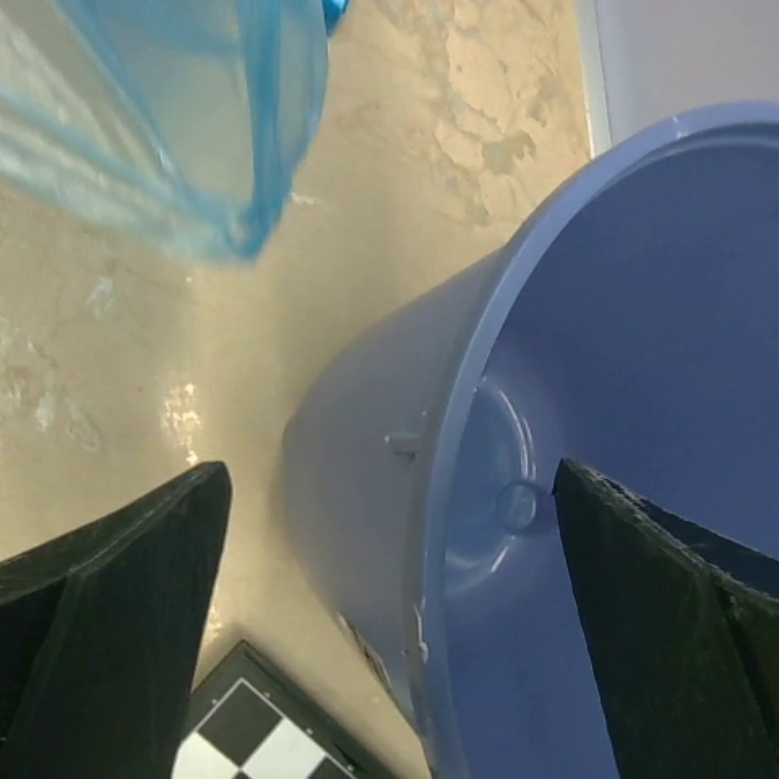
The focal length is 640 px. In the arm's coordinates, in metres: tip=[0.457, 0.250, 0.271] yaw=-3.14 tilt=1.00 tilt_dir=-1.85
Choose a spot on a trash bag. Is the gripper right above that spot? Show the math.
Trash bag: pixel (159, 114)
Where the gripper would land: (391, 476)
Gap right in the image: about -0.044 m
Gap up in the image: about 0.200 m
Image right, in the arm's axes = (cos(yaw), sin(yaw)) = (cos(-3.14), sin(-3.14)) = (-1.000, -0.002)
Image up, in the arm's axes = (-sin(yaw), cos(yaw)) = (0.002, -1.000)
Move = gap right * image right + gap up * image up = -0.044 * (-1.000, -0.002) + 0.200 * (0.002, -1.000) = (0.044, -0.200) m
Target = tip + move = (0.457, 0.250) + (0.044, -0.200) = (0.501, 0.050) m
Distance to move = sqrt(0.044^2 + (-0.200)^2) = 0.205 m
Lined up (within 0.02 m)? 0.205 >= 0.02, so no
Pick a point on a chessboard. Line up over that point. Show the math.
Chessboard: pixel (257, 732)
Where the gripper would land: (391, 476)
Gap right in the image: about 0.018 m, ignoring height (the point only appears left of the landing spot because of the viewpoint)
Gap up in the image: about -0.159 m
Image right, in the arm's axes = (cos(yaw), sin(yaw)) = (cos(-3.14), sin(-3.14)) = (-1.000, -0.002)
Image up, in the arm's axes = (-sin(yaw), cos(yaw)) = (0.002, -1.000)
Move = gap right * image right + gap up * image up = 0.018 * (-1.000, -0.002) + (-0.159) * (0.002, -1.000) = (-0.018, 0.159) m
Target = tip + move = (0.457, 0.250) + (-0.018, 0.159) = (0.439, 0.409) m
Distance to move = sqrt((-0.018)^2 + 0.159^2) = 0.160 m
Lined up before moving (within 0.02 m)? 0.160 >= 0.02, so no
